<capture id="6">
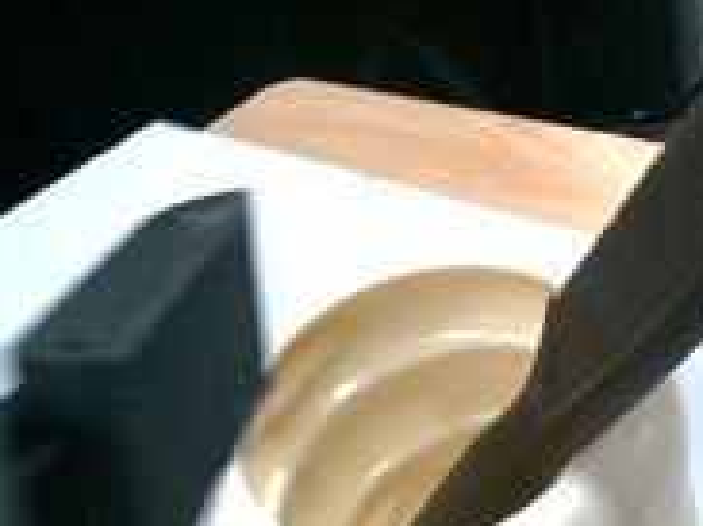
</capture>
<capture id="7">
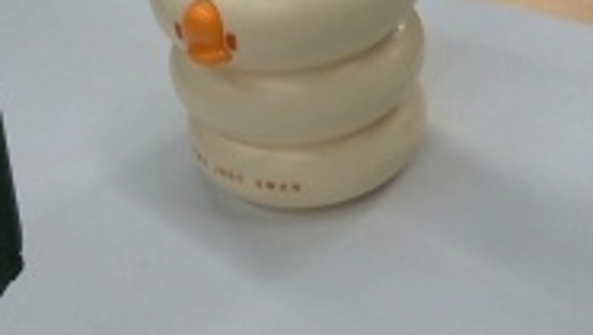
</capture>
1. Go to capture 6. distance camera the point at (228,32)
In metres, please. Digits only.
1.36
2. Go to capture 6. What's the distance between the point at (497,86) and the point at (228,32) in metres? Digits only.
0.47
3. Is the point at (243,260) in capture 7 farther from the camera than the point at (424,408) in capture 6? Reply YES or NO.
YES
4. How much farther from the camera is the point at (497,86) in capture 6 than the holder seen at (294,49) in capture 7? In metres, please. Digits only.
1.25
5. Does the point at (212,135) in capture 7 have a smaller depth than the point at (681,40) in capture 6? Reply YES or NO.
YES
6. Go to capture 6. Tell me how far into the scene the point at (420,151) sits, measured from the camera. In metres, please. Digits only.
0.48
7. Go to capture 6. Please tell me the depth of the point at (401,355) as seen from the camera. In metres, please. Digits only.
0.21
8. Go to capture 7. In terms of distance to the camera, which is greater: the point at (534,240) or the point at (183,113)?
point at (183,113)
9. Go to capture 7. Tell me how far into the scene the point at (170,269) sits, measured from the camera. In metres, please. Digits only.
0.27
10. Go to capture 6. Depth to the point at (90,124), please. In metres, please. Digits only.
1.26
